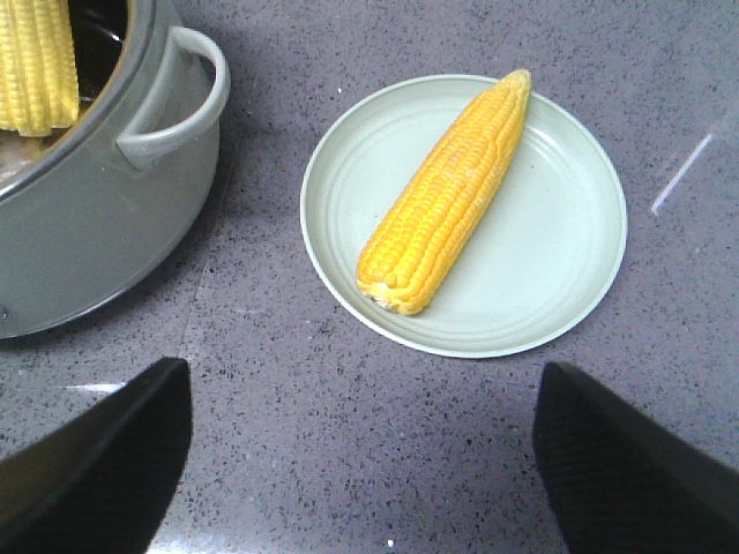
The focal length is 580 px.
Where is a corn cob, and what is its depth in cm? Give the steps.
Pixel: (407, 260)
Endpoints: (420, 166), (485, 209)
Apparent span = sqrt((485 - 420)^2 + (209 - 166)^2) = 78 px
Real span ≈ 4.5 cm
Distance from the camera = focal length * real span / apparent span = 580 * 4.5 / 78 = 33.5 cm
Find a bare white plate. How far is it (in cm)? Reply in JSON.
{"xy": [539, 262], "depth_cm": 35.1}
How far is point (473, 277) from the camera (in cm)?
34.9
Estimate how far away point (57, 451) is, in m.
0.081
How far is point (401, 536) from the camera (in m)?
0.300
